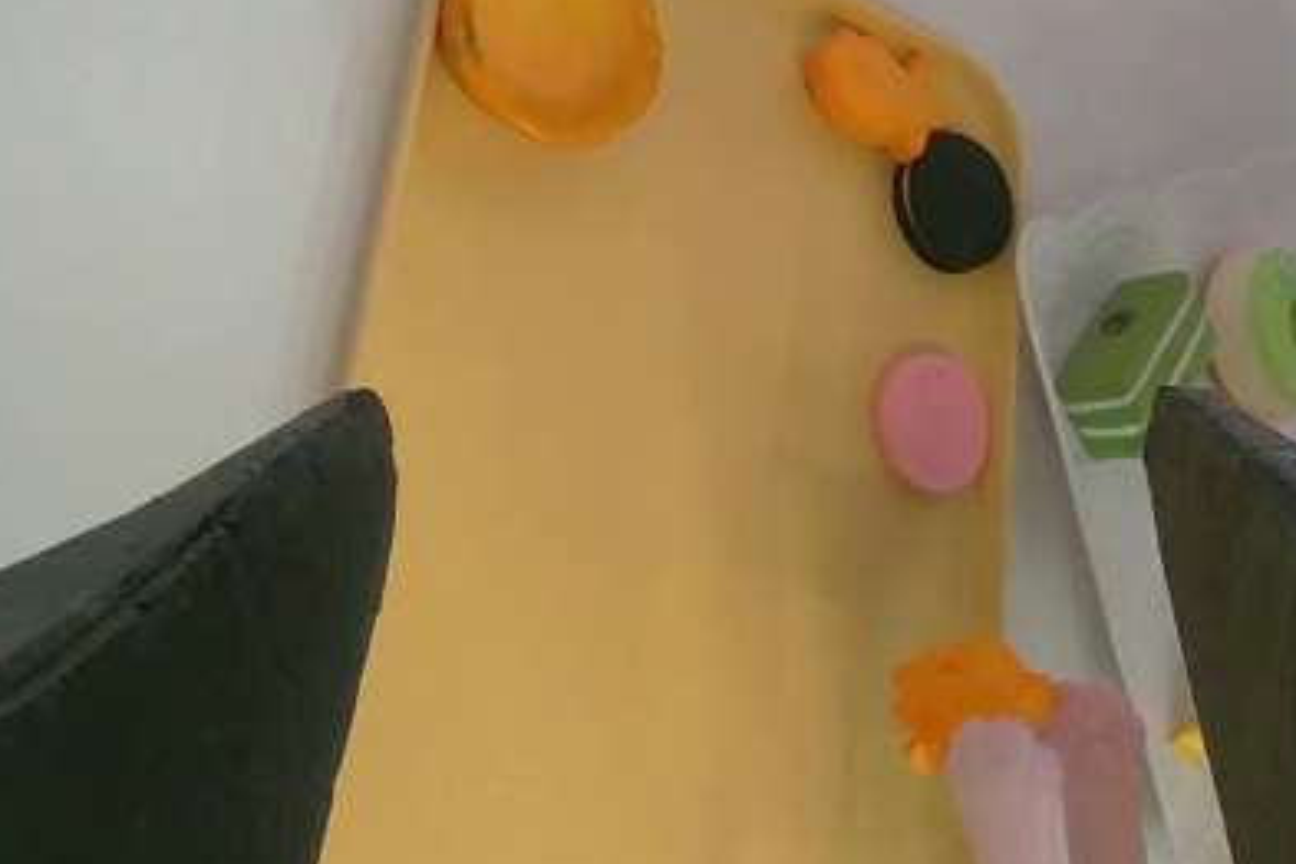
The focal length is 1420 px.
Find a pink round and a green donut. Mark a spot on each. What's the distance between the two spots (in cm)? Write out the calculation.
Pink round: pixel (928, 394), depth: about 45.1 cm
Green donut: pixel (1287, 288), depth: about 55.8 cm
Difference across the image: about 15.6 cm
Depth difference = 55.8 - 45.1 = 10.7 cm
Distance = sqrt(difference across the image^2 + depth difference^2) = sqrt(15.6^2 + 10.7^2) = 18.9 cm
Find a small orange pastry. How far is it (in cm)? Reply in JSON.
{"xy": [878, 97], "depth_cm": 45.2}
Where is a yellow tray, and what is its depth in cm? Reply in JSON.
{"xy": [648, 849], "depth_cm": 36.1}
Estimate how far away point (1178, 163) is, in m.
0.582
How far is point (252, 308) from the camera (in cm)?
32.6
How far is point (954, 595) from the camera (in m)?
0.448
